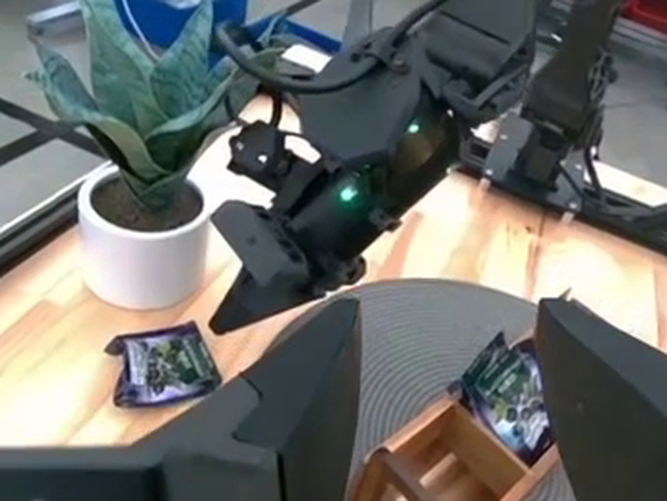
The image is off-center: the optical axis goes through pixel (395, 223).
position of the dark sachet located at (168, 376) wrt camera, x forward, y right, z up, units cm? (42.9, -15.9, -10.7)
